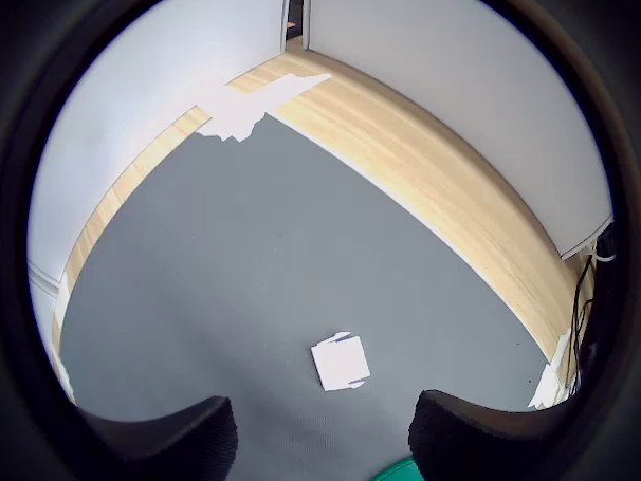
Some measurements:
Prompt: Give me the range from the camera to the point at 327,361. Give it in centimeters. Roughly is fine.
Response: 14 cm

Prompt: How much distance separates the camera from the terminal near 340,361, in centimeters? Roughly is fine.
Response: 14 cm

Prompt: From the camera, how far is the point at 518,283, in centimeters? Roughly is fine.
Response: 16 cm

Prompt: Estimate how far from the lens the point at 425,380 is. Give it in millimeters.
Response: 141 mm

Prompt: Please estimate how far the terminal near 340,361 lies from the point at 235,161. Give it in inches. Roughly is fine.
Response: 5 in

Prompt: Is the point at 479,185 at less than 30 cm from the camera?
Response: yes

